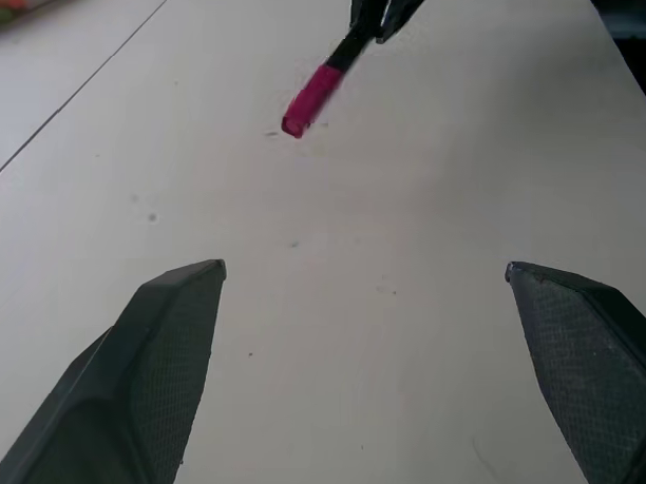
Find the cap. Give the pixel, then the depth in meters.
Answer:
[311, 98], 0.167 meters

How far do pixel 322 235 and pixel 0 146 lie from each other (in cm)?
22.7

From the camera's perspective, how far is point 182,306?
76mm

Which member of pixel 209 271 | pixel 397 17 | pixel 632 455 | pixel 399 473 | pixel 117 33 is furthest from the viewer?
pixel 117 33

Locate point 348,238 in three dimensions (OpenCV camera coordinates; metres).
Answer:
(0.012, -0.001, 0.189)

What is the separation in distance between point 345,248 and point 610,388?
0.13 metres

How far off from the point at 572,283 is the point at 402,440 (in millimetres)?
77

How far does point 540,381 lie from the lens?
85 millimetres

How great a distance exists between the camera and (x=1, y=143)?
0.27 meters

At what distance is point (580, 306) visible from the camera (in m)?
0.07

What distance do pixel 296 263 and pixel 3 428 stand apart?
0.12m

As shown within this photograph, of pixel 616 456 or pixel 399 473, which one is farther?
pixel 399 473

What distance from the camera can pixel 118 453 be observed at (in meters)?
0.06

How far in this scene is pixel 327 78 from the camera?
169 mm

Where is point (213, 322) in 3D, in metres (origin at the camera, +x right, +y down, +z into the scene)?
(-0.025, 0.018, 0.094)

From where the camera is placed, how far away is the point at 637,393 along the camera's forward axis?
60mm

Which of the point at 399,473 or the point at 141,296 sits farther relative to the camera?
the point at 399,473

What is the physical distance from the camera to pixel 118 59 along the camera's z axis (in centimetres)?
33.0
